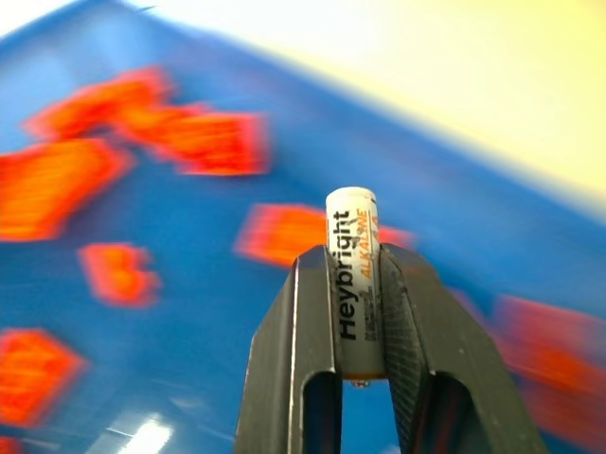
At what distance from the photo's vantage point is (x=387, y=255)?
8.5 centimetres

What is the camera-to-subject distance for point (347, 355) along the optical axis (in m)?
0.078

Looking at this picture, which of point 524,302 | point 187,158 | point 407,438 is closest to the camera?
point 407,438

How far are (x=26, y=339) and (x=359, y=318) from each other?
0.156m

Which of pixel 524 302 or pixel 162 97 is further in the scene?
pixel 162 97

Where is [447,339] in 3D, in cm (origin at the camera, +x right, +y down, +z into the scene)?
(2.5, 1.9, 6.1)

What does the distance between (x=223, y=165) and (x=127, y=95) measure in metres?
0.091

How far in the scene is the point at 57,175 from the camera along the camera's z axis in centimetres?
20.4

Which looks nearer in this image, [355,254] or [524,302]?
[355,254]

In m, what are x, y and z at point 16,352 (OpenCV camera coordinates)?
(-0.120, 0.054, 0.158)

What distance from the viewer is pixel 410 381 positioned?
0.063m

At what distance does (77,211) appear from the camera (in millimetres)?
193

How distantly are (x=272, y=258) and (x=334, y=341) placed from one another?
10.4 centimetres

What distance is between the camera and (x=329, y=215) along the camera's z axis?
98 mm

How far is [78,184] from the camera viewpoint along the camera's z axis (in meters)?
0.201

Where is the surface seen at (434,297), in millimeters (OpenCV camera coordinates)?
(25, 13, 68)

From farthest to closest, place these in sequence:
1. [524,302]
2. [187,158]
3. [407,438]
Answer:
[187,158] > [524,302] > [407,438]

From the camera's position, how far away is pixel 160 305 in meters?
0.165

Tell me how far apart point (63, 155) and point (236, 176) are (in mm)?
105

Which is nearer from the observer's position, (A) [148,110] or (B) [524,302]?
(B) [524,302]

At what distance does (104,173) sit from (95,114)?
0.047 metres

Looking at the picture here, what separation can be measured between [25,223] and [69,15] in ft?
0.609

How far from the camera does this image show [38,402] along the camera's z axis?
0.487 feet
